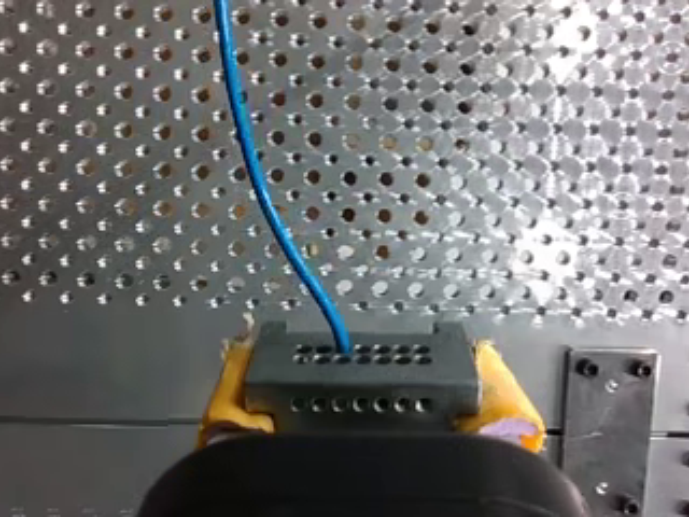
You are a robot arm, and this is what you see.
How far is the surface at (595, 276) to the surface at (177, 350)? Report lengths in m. roughly 0.235 m
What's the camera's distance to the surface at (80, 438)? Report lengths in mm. roughly 361 mm
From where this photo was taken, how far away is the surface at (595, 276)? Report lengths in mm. roughly 360 mm
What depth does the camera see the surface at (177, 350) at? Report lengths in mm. roughly 358 mm
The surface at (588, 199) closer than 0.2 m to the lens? no
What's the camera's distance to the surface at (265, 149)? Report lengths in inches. roughly 13.7 in
